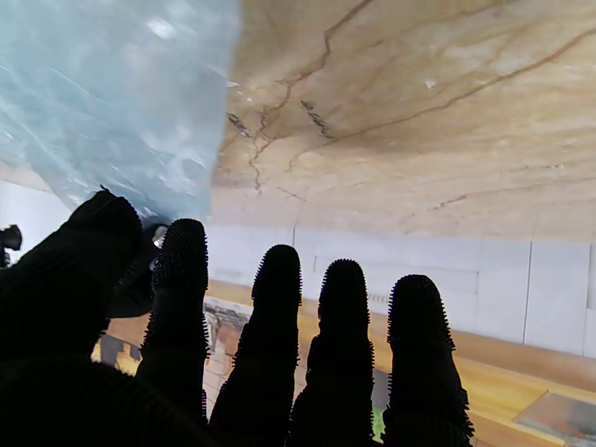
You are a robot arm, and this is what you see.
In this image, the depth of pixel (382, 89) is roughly 16.4 cm.
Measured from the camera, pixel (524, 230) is 37.8 cm away.
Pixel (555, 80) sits 14.3 cm from the camera.
